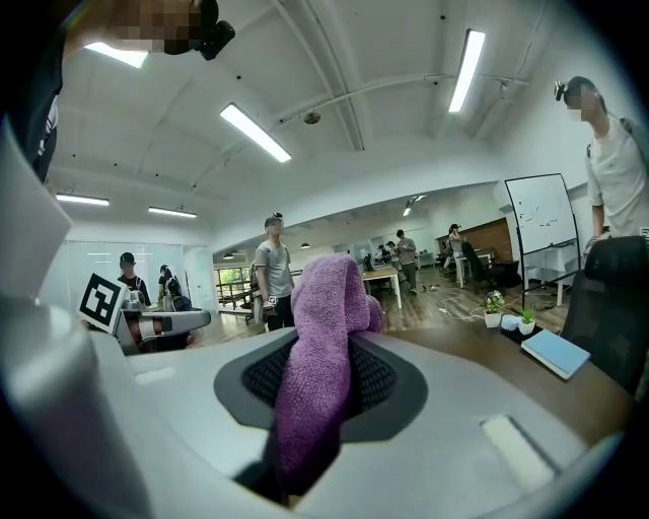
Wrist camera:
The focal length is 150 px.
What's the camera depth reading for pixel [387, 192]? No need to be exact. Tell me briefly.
Approximately 9 feet.
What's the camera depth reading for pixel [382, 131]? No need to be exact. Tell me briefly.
Approximately 8 feet.
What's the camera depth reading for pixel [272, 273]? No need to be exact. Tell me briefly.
Approximately 5 feet.
